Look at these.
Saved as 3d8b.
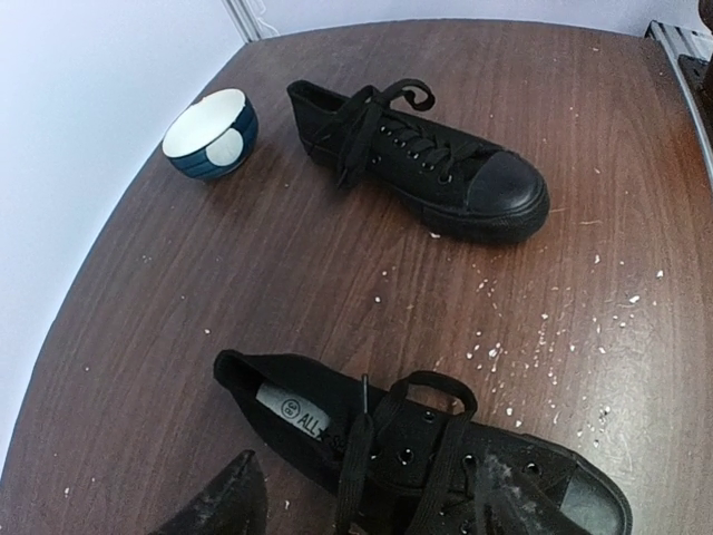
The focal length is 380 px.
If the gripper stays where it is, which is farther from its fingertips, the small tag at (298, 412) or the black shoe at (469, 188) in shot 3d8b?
the black shoe
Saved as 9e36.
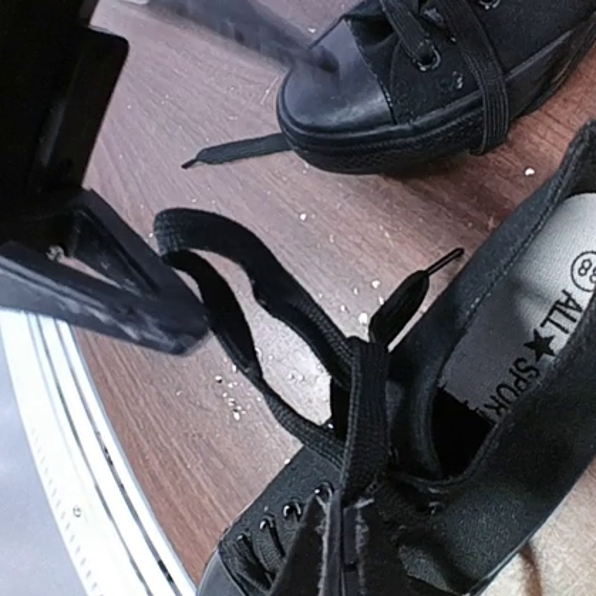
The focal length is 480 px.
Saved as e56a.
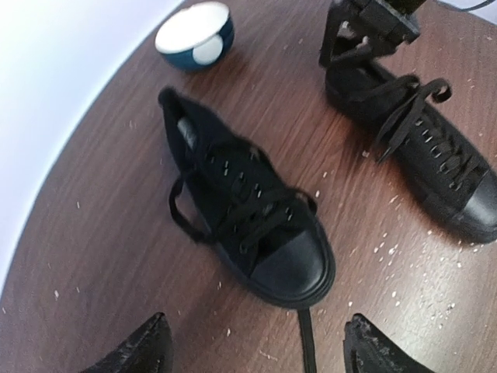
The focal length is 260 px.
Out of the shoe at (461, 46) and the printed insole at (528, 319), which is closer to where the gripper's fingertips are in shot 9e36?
the printed insole
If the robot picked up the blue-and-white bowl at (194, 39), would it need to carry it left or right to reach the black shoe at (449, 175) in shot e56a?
right
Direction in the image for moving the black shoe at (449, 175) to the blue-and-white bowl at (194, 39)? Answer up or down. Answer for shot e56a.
up
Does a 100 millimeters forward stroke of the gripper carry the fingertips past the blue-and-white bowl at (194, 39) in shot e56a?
no
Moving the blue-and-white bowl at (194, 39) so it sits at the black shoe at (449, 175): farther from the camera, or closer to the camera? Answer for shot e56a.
closer
